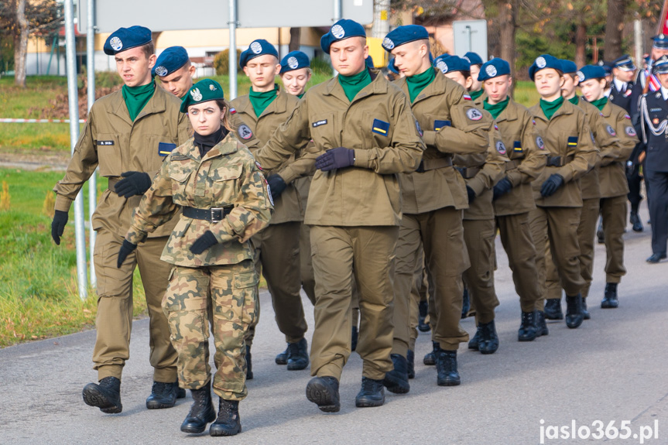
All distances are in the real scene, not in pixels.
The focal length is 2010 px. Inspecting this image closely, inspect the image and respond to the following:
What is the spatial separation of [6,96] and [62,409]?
57501mm

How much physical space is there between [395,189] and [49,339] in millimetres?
5025

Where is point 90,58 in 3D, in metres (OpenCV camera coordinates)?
(-2.20, -1.48, 18.17)

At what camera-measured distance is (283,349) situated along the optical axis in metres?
15.6

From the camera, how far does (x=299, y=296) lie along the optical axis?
1424 centimetres

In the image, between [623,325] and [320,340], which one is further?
[623,325]

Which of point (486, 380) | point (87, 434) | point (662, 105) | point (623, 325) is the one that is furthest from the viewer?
point (662, 105)

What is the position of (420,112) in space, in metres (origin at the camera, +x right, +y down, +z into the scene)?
(0.56, -0.70, 12.91)

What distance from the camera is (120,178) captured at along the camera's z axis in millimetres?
11844

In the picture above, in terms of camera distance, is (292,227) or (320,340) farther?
(292,227)

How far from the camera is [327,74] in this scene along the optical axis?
55594 millimetres

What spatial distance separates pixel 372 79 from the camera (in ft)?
38.4

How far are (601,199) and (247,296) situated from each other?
10.1m

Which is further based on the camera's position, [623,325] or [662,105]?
[662,105]

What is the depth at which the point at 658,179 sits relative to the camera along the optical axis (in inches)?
921

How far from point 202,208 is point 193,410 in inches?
41.9

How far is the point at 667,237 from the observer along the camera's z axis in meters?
24.0

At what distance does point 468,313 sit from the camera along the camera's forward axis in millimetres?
17500

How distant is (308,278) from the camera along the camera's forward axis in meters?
15.1

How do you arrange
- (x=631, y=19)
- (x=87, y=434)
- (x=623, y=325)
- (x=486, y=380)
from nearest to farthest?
(x=87, y=434) < (x=486, y=380) < (x=623, y=325) < (x=631, y=19)

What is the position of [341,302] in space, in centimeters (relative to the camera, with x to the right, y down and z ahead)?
(4, 45, 1141)

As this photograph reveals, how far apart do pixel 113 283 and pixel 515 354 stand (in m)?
4.33

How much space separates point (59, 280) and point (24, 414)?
8.28m
